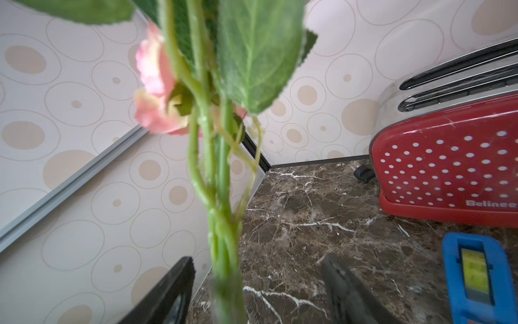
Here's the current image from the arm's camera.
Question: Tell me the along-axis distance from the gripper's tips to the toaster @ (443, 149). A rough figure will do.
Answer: About 156 millimetres.

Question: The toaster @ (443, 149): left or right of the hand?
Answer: My answer: right.

